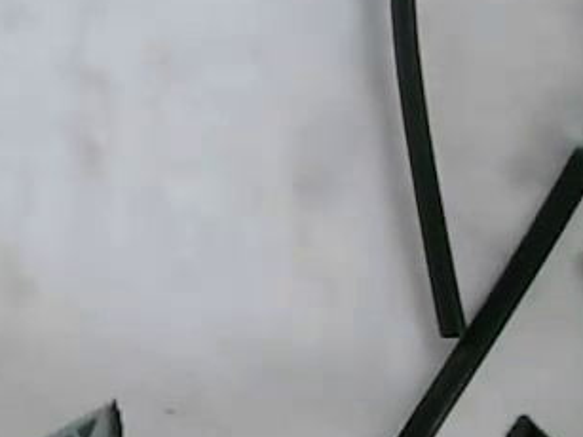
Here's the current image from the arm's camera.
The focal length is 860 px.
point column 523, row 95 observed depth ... 14 cm
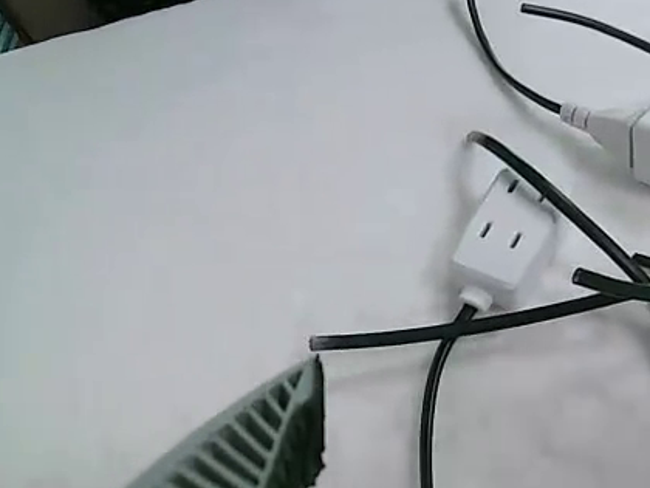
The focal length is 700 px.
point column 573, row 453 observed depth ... 19 cm
